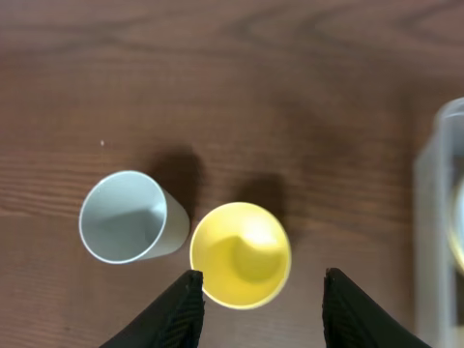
how far left or right do the fingers have to go to be in line with the pale round plastic cup located at <133, 218>
A rough figure will do. Answer: left: 122 mm
How far must the fingertips go to be at the yellow cup located at <241, 254>? A rough figure will do. Answer: around 204 mm
How far ahead of your fingertips is the pale round plastic cup located at <133, 218>, counting only the way the gripper faces? A rough figure will do. Answer: around 191 mm
